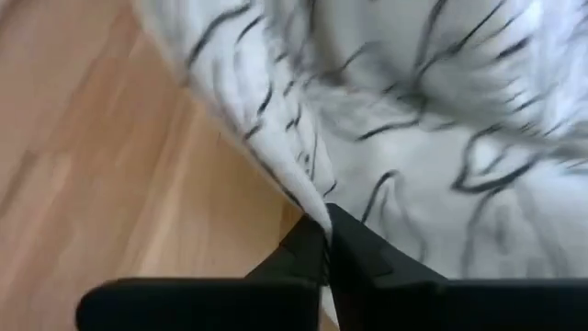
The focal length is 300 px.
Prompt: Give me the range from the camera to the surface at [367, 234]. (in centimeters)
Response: The depth is 7.8 cm.

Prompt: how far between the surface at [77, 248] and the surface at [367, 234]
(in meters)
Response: Estimated: 0.105 m.

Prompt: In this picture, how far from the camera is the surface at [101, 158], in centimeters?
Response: It's roughly 12.6 cm from the lens.

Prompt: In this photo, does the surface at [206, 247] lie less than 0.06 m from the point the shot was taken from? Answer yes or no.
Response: no

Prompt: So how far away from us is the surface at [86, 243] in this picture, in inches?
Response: That's 4.3 in.

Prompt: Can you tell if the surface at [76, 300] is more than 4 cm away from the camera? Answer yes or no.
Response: yes

